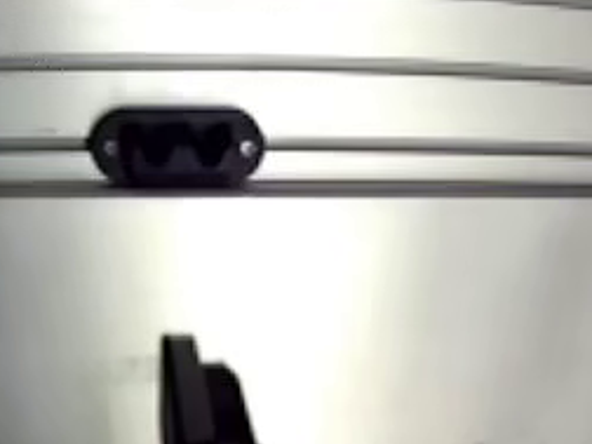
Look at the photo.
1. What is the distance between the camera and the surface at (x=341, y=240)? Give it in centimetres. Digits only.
57.2
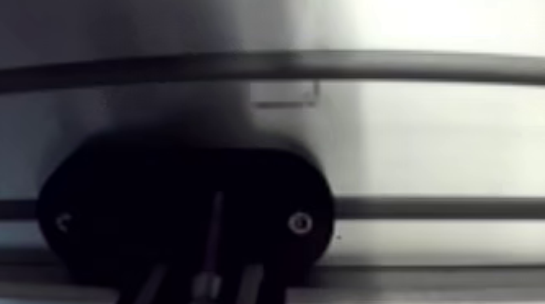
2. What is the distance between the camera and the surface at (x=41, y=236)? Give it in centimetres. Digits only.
22.7
